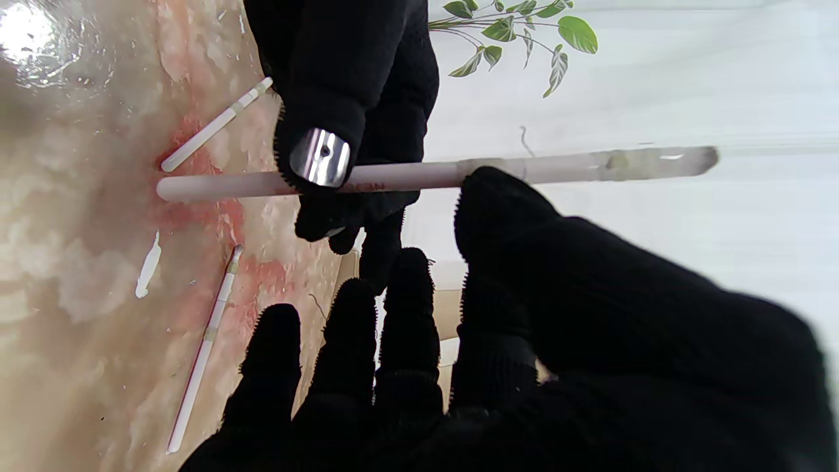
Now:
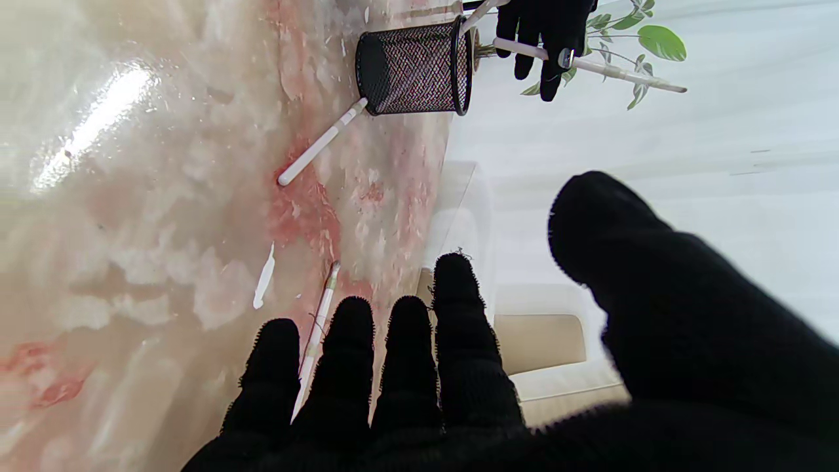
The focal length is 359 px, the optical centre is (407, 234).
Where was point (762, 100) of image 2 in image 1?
[654, 97]
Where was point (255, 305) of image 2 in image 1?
[139, 294]
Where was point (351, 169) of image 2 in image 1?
[254, 151]
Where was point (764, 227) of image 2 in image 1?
[644, 212]
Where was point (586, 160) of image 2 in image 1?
[503, 145]
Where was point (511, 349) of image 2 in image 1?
hidden
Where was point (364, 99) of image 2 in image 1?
[269, 79]
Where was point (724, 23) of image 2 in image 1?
[631, 22]
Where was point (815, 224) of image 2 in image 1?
[683, 210]
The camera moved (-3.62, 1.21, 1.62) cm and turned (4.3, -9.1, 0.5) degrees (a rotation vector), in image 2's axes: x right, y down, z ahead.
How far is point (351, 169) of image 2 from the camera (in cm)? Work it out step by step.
In image 1: (254, 151)
Lens distortion: small
Corrected for the turn = (254, 151) rotated by (-4.3, 9.1, -0.5) degrees = (319, 184)
Parallax in x = 319 - 351 = -32 px
Pixels from centre = 319 - 407 = -88 px
Depth = (focal length · move right - pixels from centre · move ahead) / parallax = (359 · (-3.62) - (-88) · 1.62) / (-32) = (-1299.58 - (-142.56)) / (-32) = -1157.02 / (-32) = 36.2 cm
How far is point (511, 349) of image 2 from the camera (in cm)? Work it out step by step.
In image 1: hidden, so can't triangulate
Depth by eye ≈ 51.9 cm
